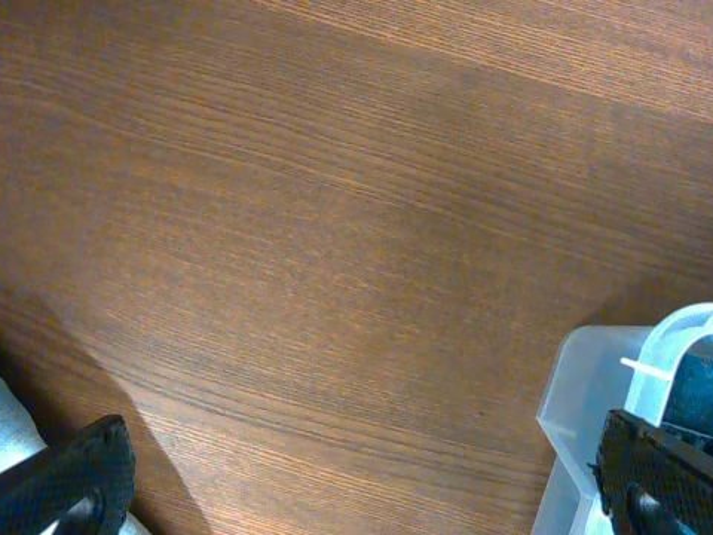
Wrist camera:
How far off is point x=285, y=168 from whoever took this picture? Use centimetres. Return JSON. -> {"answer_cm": 32.4}
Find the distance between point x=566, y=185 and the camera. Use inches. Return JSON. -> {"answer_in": 12.2}
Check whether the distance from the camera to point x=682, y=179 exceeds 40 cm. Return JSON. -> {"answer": false}
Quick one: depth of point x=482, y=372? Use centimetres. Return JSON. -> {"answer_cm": 31.0}
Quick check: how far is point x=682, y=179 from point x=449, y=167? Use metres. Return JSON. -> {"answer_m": 0.151}
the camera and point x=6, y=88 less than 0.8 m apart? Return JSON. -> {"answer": true}
